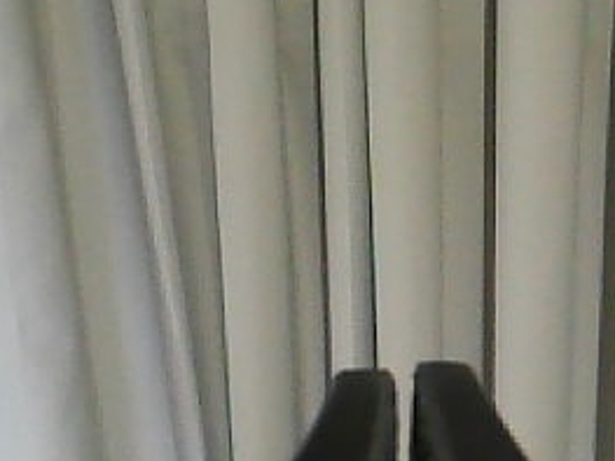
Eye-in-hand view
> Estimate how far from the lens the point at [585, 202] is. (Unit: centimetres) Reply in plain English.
The depth of the point at [585, 202] is 100.2 centimetres.
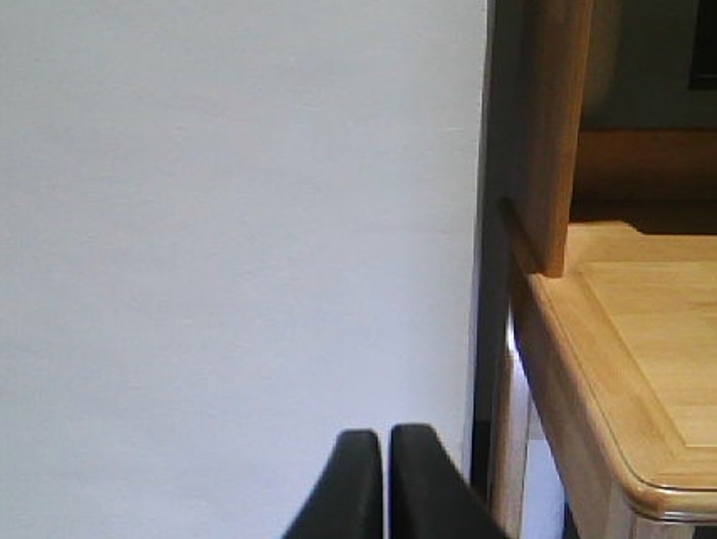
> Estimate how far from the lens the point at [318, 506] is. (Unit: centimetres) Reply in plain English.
The depth of the point at [318, 506] is 9.3 centimetres.
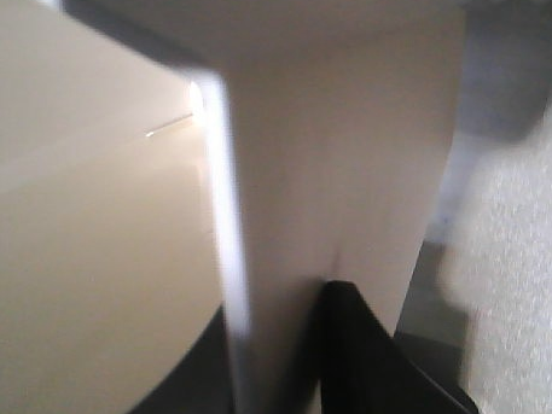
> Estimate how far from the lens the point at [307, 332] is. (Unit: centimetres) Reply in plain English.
The depth of the point at [307, 332] is 11.9 centimetres.
